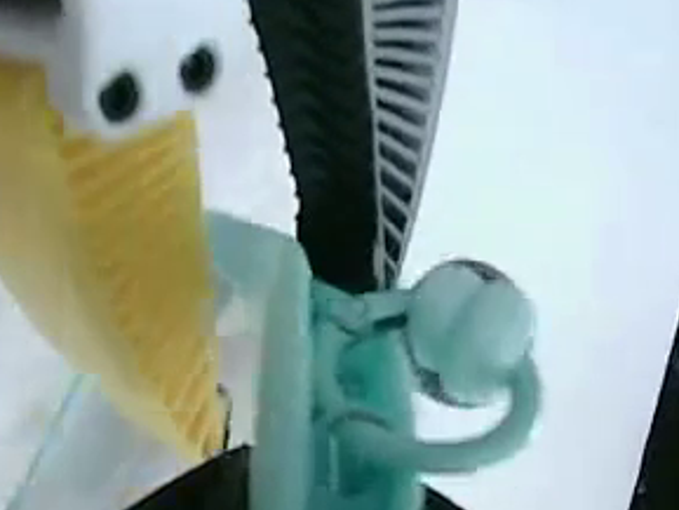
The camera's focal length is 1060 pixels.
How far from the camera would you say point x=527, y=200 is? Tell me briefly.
Roughly 20.2 inches from the viewpoint.
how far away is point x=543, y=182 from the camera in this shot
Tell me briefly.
Around 20.5 inches.
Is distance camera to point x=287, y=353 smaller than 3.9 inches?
No.
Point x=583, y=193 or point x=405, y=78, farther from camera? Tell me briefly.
Probably point x=583, y=193.
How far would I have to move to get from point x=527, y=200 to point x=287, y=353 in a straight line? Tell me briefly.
Roughly 15.7 inches in a straight line.
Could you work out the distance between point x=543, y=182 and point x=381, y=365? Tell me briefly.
~16.1 inches
